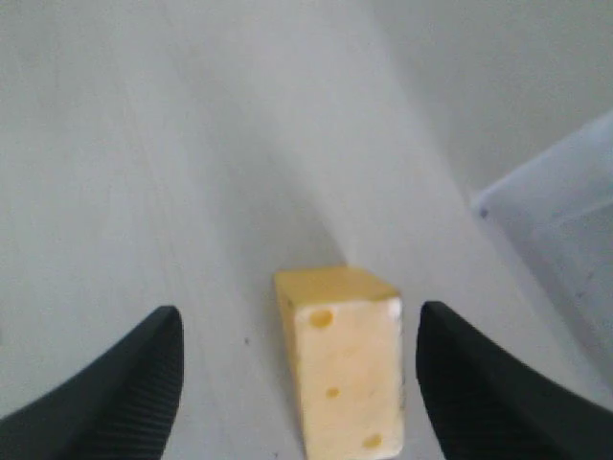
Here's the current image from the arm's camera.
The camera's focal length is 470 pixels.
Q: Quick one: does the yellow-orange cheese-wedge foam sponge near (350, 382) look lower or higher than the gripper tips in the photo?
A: The yellow-orange cheese-wedge foam sponge near (350, 382) is lower in the photo.
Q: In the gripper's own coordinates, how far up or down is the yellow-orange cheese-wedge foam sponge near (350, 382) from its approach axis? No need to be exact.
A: The gripper should go 25 millimetres down.
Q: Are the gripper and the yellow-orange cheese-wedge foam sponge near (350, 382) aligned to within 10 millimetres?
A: No
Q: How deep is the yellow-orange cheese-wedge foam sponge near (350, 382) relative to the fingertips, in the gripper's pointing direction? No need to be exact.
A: Around 12 millimetres to go.
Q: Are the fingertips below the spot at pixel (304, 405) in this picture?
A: No.
